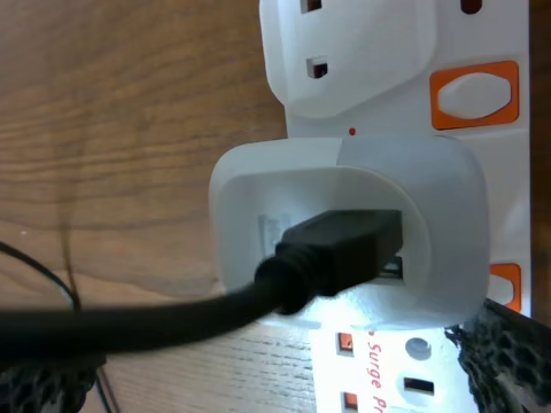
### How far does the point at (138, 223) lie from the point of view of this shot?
About 0.190 m

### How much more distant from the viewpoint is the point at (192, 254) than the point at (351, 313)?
About 0.091 m

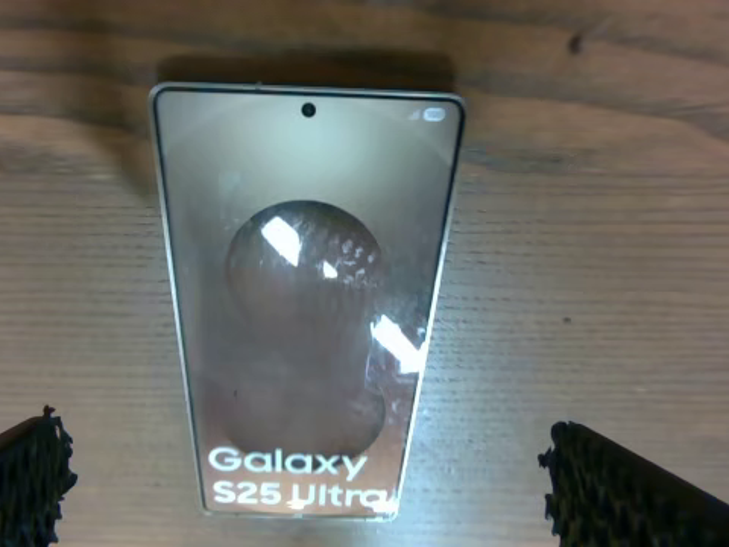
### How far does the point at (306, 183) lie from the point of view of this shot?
About 0.127 m

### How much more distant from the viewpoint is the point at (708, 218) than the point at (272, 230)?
About 0.023 m

